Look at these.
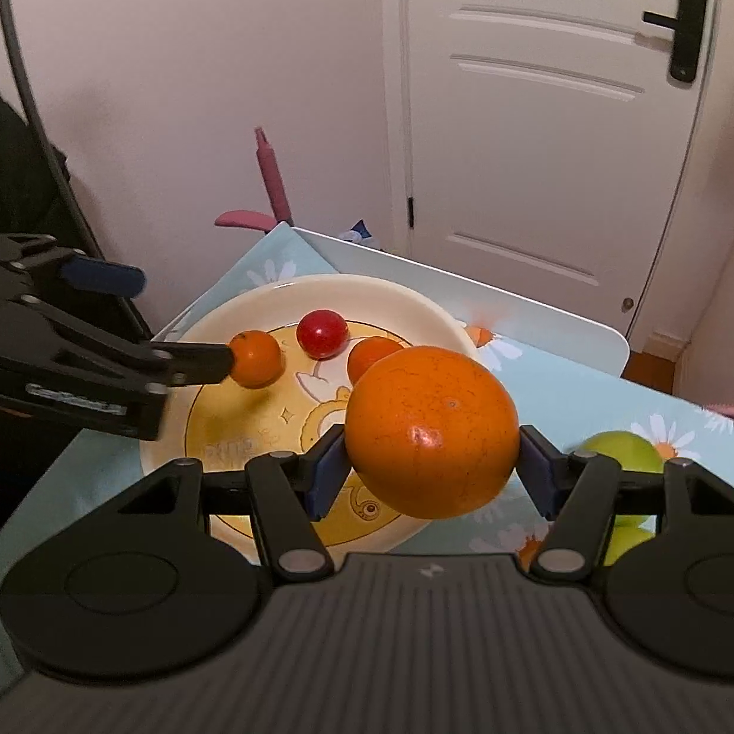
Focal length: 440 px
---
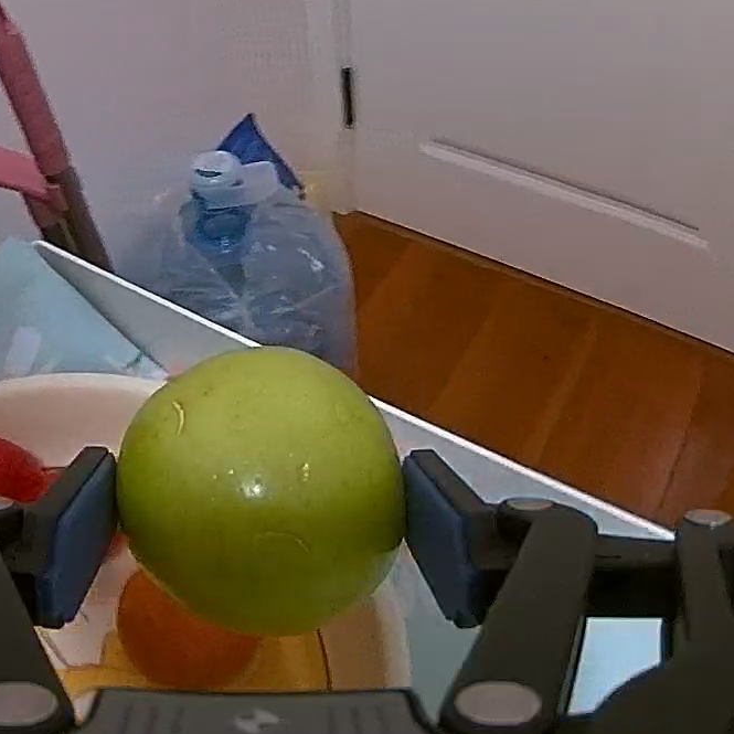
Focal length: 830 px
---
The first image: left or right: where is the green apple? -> right
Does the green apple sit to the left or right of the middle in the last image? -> left
